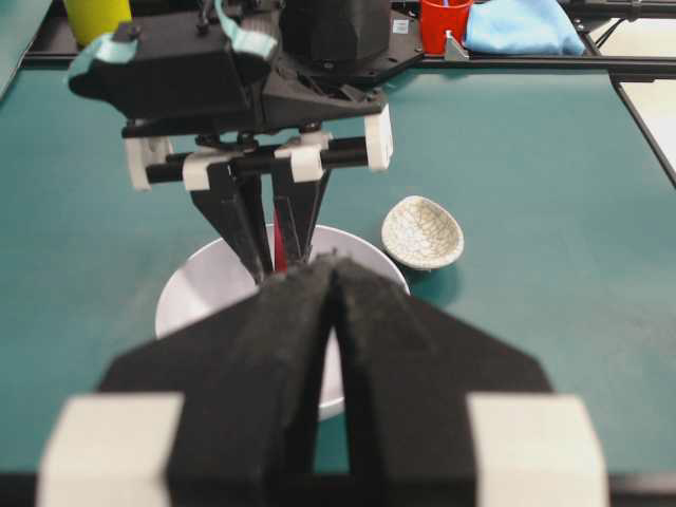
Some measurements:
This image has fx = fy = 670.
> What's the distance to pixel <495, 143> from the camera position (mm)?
555 millimetres
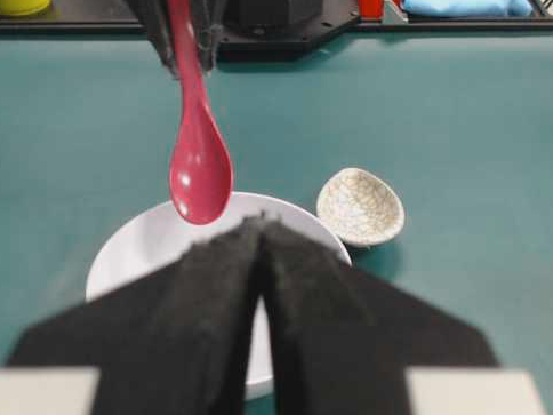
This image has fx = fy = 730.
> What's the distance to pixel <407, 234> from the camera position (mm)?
459 millimetres
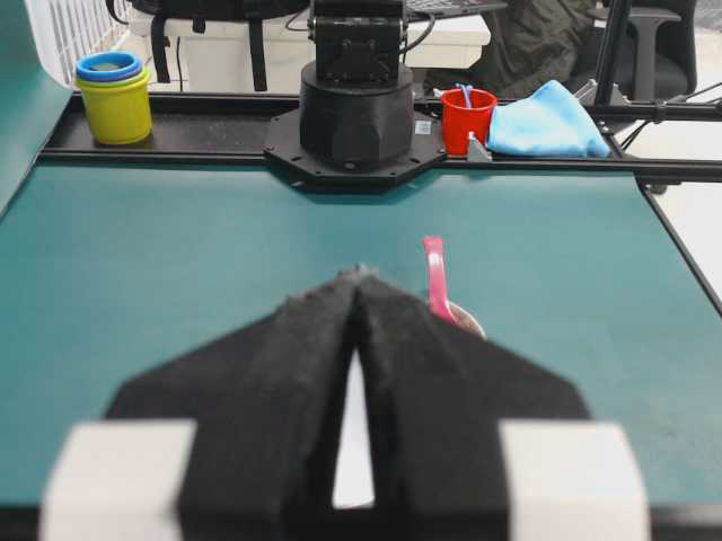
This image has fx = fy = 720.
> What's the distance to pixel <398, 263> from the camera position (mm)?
554 millimetres
